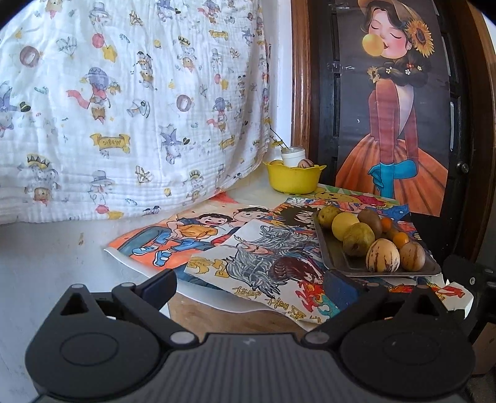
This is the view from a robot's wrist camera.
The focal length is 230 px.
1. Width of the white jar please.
8 cm
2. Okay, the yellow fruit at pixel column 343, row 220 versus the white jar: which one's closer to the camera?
The yellow fruit
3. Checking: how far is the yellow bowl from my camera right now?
71 cm
